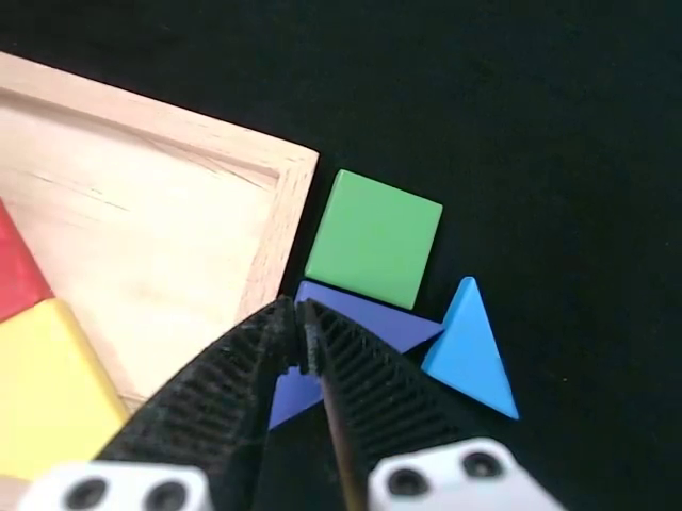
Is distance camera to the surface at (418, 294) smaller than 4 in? No.
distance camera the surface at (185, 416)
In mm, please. 88
